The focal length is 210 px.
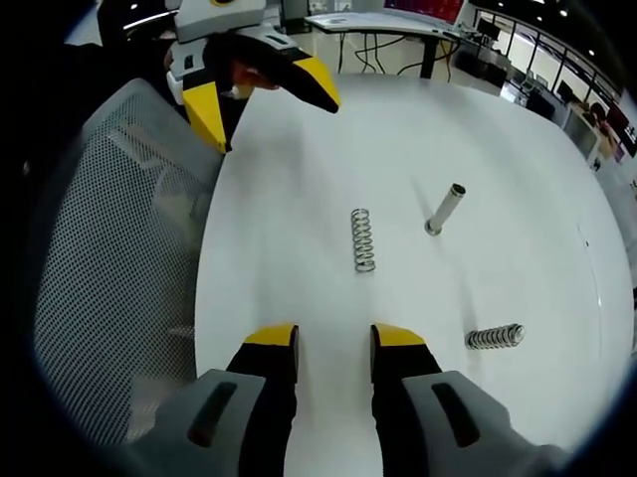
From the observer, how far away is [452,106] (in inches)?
12.00

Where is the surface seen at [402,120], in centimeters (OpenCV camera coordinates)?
(11.2, -16.8, 26.8)

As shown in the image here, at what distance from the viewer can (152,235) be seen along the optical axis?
0.157 meters

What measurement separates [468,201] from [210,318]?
27.9 cm

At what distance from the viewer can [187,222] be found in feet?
0.653

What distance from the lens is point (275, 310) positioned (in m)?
0.150

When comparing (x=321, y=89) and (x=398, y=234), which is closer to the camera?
(x=321, y=89)

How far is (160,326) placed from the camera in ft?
0.455

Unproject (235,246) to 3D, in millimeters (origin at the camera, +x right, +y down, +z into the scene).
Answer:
(-84, 13, 178)

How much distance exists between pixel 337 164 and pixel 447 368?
22.4 cm

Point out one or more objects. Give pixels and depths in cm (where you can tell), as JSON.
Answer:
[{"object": "spring", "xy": [363, 238], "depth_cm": 17.4}, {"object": "bare pin", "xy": [444, 209], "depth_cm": 14.6}, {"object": "spring-covered pin", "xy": [496, 338]}, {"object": "mesh chair", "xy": [108, 248]}]

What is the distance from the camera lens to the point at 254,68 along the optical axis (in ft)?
0.416

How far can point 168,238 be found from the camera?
0.576ft

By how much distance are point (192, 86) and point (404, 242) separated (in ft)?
0.645

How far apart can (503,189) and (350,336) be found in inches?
10.25

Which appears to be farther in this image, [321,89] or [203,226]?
[203,226]

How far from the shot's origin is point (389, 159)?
224 mm

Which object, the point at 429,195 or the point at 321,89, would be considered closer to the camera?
the point at 321,89
